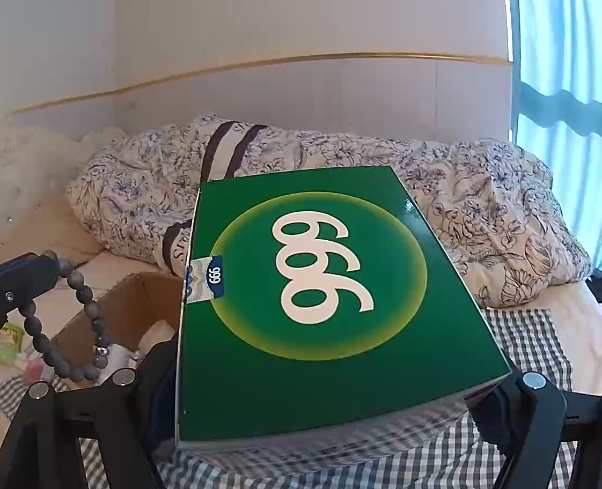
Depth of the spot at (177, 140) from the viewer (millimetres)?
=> 1082 mm
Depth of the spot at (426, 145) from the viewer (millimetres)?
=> 926 mm
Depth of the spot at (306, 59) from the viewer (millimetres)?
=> 1255 mm
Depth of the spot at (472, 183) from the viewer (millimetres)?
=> 743 mm
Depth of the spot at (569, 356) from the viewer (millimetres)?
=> 427 mm
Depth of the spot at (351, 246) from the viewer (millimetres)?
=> 90 mm
